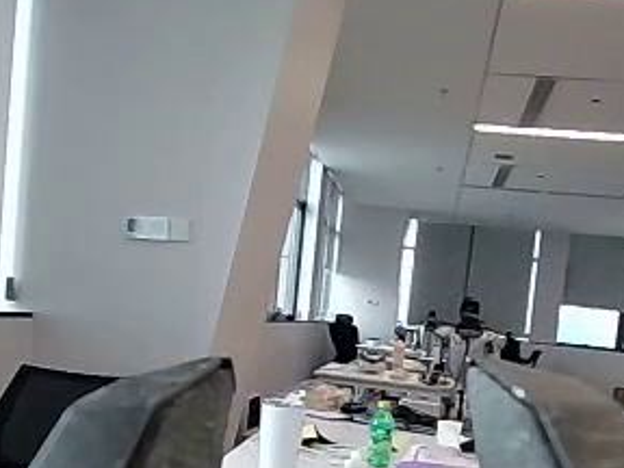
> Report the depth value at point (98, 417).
0.071 m.
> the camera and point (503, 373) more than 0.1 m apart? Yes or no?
No.
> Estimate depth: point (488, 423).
0.086 m.
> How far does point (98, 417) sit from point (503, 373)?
0.050 m.
